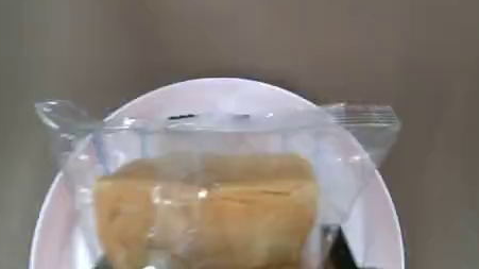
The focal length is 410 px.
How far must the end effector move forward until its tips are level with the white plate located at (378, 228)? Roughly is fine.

About 5 cm

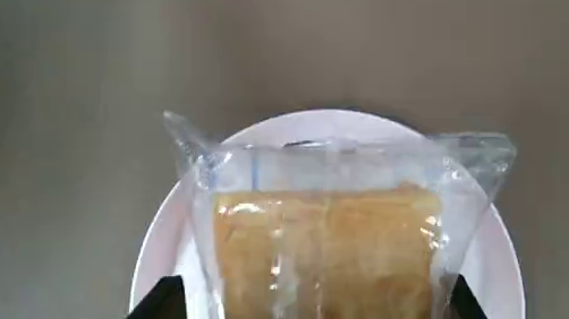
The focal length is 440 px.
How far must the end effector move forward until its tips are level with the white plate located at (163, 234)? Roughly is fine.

About 6 cm

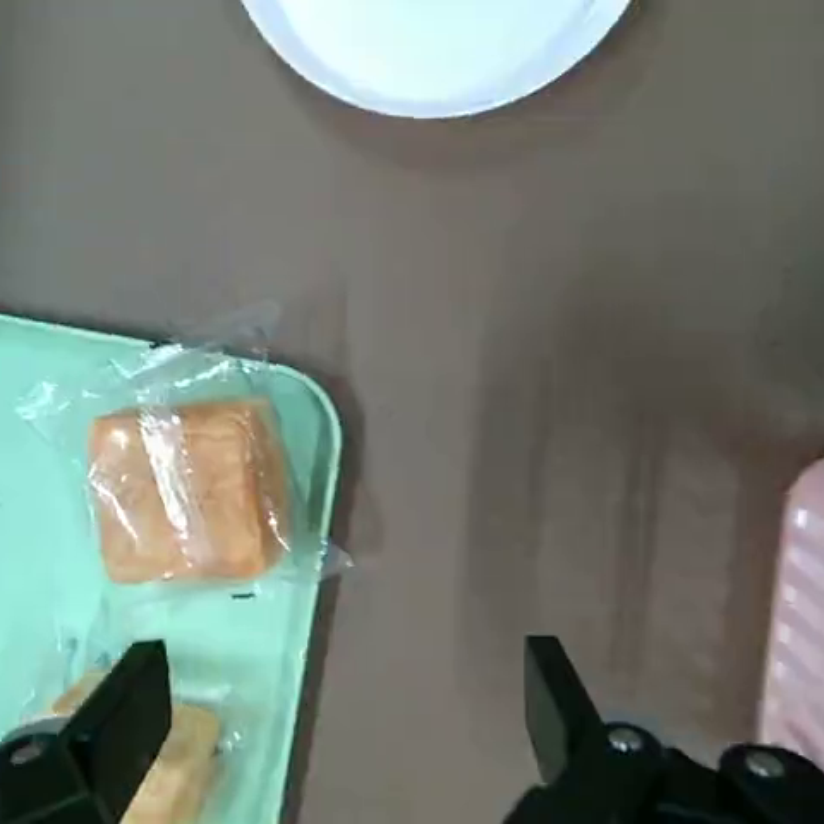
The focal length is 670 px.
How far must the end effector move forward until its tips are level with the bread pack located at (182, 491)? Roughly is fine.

About 12 cm

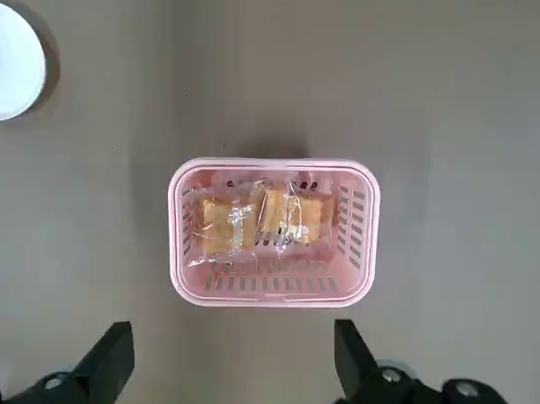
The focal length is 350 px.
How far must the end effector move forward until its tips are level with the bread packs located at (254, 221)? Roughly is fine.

About 33 cm

